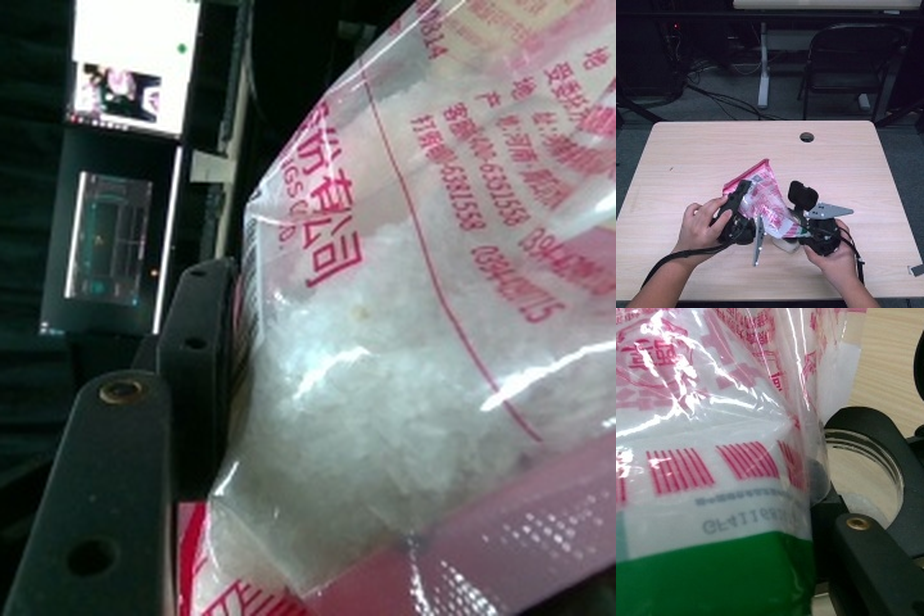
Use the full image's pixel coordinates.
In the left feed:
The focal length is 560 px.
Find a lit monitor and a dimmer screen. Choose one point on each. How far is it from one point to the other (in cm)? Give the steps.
Lit monitor: at (137, 62), depth ~ 168.7 cm
Dimmer screen: at (106, 237), depth ~ 174.4 cm
Offset in the image plane ~ 53.5 cm
Depth offset = 174.4 - 168.7 = 5.7 cm
Total distance = sqrt(offset in the image plane**2 + depth offset**2) = sqrt(53.5**2 + 5.7**2) = 53.8 cm
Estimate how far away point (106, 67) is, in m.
1.684
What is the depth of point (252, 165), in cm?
130.6
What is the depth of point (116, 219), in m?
1.738
